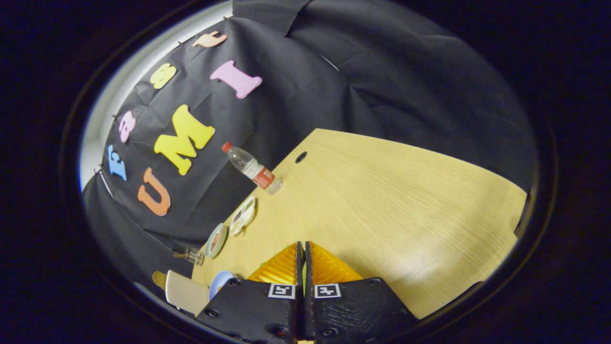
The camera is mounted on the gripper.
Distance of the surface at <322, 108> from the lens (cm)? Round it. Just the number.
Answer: 77
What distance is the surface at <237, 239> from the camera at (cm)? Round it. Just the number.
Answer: 44
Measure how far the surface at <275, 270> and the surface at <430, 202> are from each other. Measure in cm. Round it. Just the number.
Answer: 19
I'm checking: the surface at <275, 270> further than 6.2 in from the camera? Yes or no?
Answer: no
